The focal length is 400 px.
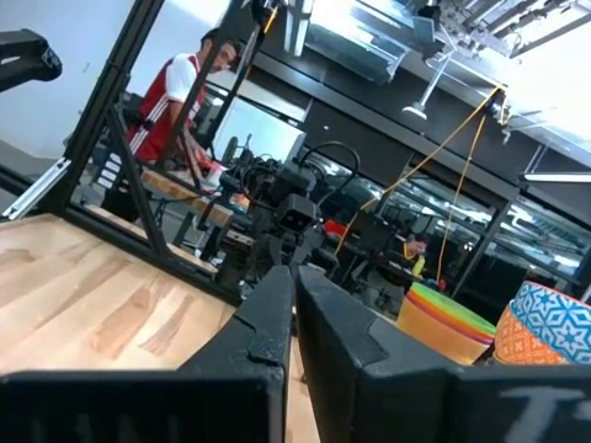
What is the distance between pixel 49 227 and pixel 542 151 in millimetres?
5461

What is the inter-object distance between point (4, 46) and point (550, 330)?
0.953 meters

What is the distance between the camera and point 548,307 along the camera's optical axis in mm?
304

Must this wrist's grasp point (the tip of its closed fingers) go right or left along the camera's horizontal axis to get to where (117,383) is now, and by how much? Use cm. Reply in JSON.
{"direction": "left", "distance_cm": 1.7}

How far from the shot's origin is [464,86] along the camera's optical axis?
4.707m

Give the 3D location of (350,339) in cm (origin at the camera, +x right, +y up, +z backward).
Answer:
(0.9, -2.0, -6.9)

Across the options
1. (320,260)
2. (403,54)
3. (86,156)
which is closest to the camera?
(320,260)

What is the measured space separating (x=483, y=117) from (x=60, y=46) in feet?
15.546

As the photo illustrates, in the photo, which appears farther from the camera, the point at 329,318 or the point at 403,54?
the point at 403,54

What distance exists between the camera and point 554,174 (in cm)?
487.1

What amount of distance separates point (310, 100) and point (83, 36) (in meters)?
2.547

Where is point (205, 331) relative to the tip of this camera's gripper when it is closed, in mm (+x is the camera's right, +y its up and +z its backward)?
(-139, -149, -492)

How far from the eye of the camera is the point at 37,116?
391.4 centimetres

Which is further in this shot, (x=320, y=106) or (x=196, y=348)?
(x=320, y=106)

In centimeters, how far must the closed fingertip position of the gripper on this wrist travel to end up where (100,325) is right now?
44.6

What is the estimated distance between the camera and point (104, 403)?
0.109 ft

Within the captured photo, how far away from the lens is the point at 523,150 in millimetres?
4937

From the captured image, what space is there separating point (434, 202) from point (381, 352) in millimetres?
5109

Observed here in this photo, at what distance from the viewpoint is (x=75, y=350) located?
0.406 m

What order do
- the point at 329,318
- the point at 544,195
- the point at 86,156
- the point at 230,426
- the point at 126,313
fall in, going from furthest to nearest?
1. the point at 544,195
2. the point at 86,156
3. the point at 126,313
4. the point at 329,318
5. the point at 230,426

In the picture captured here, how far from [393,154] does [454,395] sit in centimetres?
502.1

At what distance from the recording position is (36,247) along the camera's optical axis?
572 millimetres

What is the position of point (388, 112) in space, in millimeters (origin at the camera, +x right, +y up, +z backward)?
(1079, 1282, -4832)

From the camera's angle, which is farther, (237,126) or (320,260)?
(237,126)

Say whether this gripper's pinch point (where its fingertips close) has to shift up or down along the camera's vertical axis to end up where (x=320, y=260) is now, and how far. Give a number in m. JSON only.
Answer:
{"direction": "down", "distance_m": 0.041}

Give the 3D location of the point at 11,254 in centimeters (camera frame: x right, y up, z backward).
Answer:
(-38.9, -4.5, -51.7)

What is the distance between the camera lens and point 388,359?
62 millimetres
